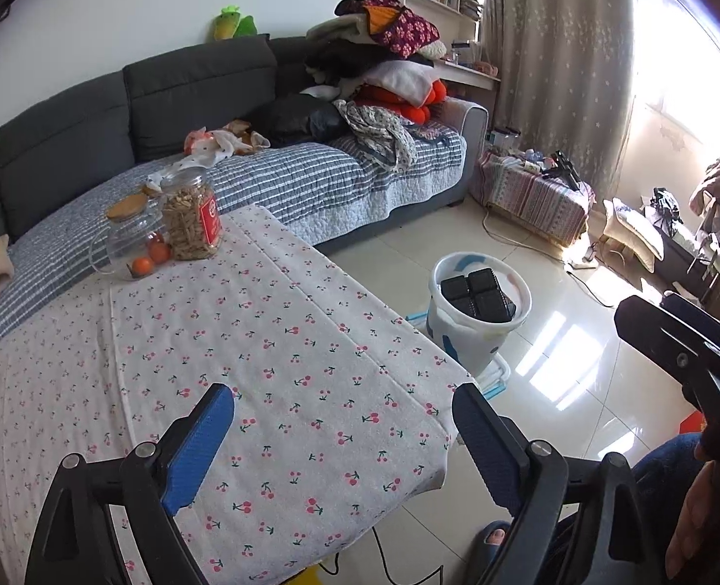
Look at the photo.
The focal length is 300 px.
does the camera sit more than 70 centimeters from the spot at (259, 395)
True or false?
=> false
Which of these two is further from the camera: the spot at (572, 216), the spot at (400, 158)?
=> the spot at (572, 216)
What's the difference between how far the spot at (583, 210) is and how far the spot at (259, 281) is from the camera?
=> approximately 63.5 centimeters
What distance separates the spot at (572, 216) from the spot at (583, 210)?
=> approximately 7.1 centimeters
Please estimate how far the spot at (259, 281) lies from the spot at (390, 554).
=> approximately 55.9 centimeters
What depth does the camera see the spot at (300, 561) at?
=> approximately 18.2 centimeters
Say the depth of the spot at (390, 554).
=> approximately 40.8 centimeters
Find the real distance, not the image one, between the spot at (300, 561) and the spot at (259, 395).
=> approximately 18.4 centimeters
